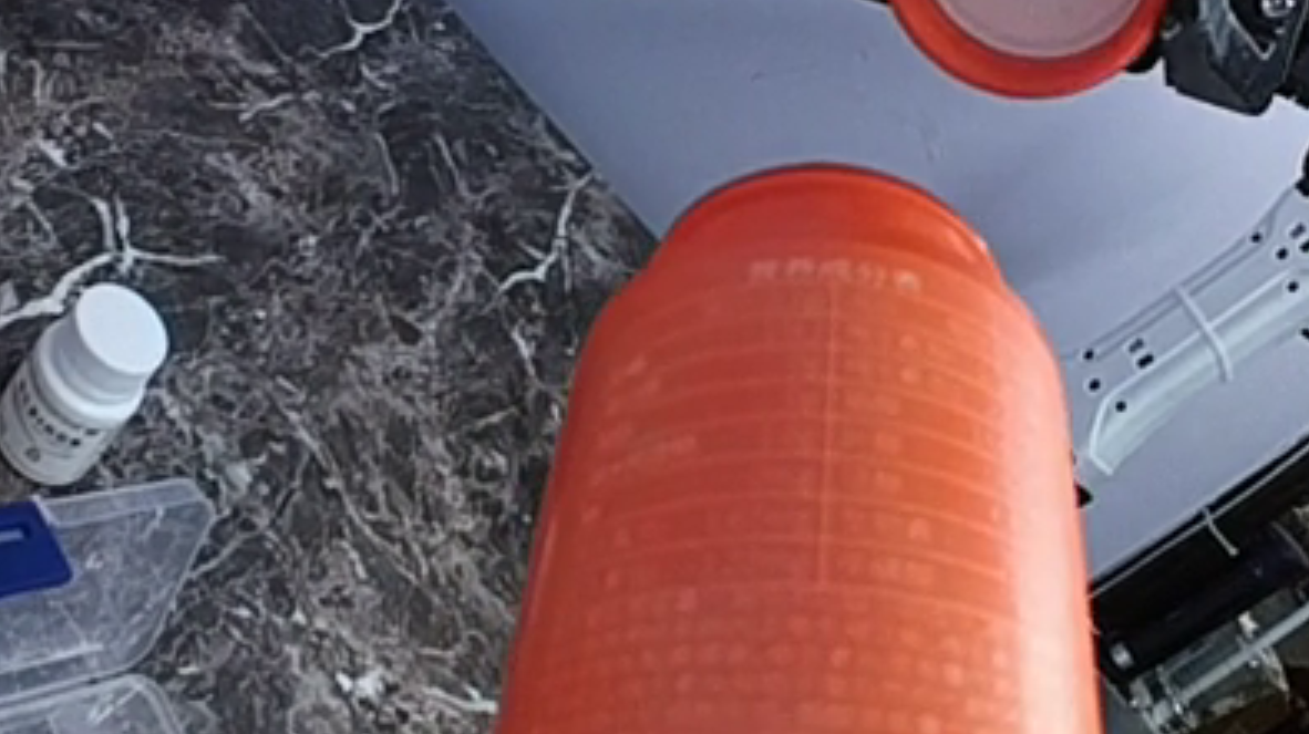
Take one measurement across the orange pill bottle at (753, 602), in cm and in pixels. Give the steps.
Real span ≈ 4.4 cm
Opposite edges: (526, 602), (1084, 602)
Apparent span = 1084 - 526 = 558 px
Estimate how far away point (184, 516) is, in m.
0.232
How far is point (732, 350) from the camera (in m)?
0.093
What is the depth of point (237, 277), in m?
0.405
